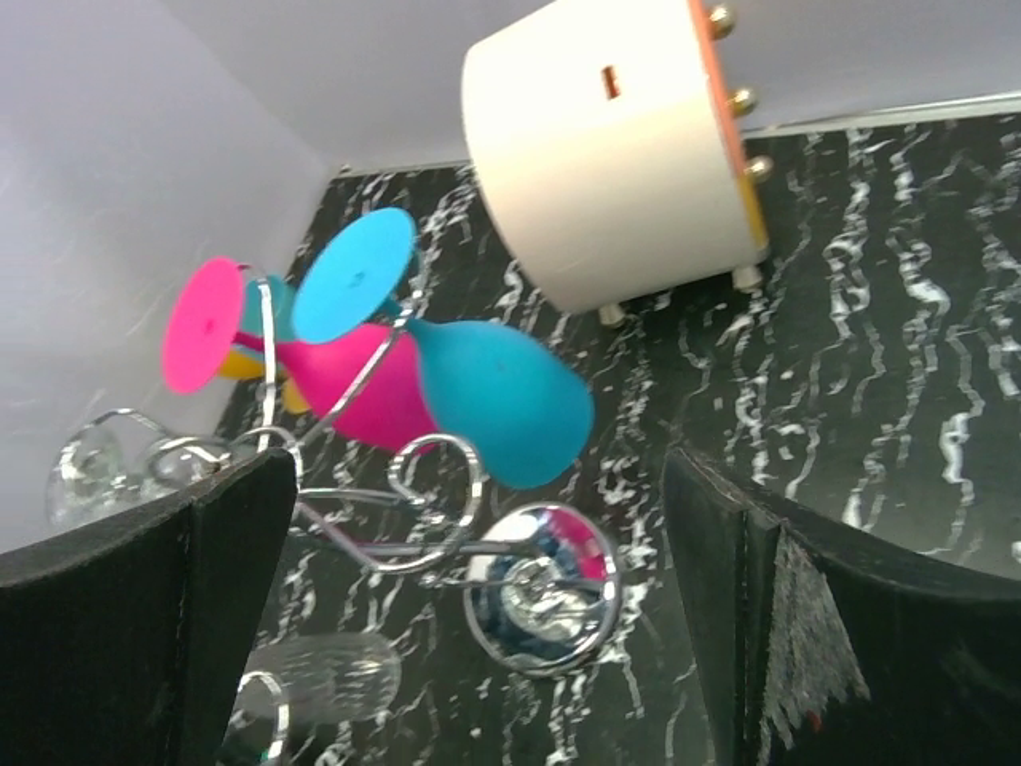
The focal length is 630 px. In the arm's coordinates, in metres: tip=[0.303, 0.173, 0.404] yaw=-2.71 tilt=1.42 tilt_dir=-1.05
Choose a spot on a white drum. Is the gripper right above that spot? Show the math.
White drum: at (608, 155)
Going straight down, the gripper lands at: (754, 642)
Offset right in the picture ≈ -0.001 m
Offset up in the picture ≈ 0.275 m
Picture right, in the arm's axes = (cos(yaw), sin(yaw)) = (cos(-2.71), sin(-2.71)) = (-0.908, -0.418)
Picture up, in the arm's axes = (-sin(yaw), cos(yaw)) = (0.418, -0.908)
Move = offset right · picture right + offset up · picture up = -0.001 · (-0.908, -0.418) + 0.275 · (0.418, -0.908) = (0.116, -0.249) m
New position = tip + move = (0.303, 0.173) + (0.116, -0.249) = (0.419, -0.076) m
Length of the move = √(0.116² + (-0.249)²) = 0.275 m
Lined up (within 0.02 m)? 0.275 ≥ 0.02, so no
